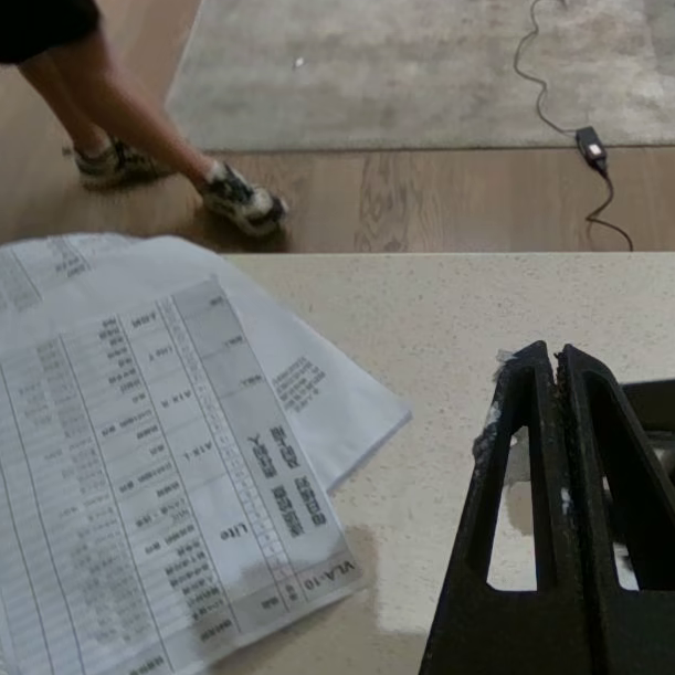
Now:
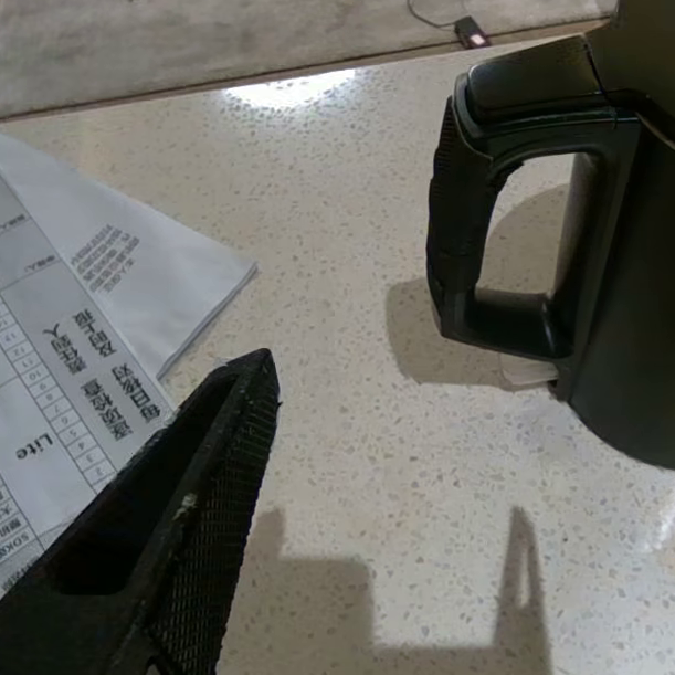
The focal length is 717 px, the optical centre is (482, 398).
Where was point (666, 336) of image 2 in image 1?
out of view
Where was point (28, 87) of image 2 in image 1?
[193, 131]
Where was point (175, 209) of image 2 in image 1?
[355, 352]
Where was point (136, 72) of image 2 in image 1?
[287, 131]
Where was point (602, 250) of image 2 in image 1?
out of view
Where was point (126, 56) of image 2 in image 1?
[281, 116]
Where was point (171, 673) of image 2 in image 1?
on the gripper
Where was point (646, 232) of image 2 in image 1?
out of view
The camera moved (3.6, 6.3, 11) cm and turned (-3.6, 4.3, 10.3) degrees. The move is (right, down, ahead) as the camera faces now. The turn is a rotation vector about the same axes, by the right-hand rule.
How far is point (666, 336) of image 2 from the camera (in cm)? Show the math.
In image 1: out of view, so can't triangulate
Depth by eye: about 26.0 cm
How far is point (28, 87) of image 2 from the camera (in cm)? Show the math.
In image 1: (193, 131)
Lens distortion: small
Without the rotation = (193, 131) rotated by (3.6, -4.3, -10.3) degrees = (70, 133)
Parallax in y = 133 - 87 = 46 px
Pixels from centre = 133 - 398 = -265 px
Depth = (focal length * move down - pixels from centre * move ahead) / parallax = (717 * 6.3 - (-265) * 11) / 46 = (4517.1 - (-2915)) / 46 = 7432.1 / 46 = 161.6 cm
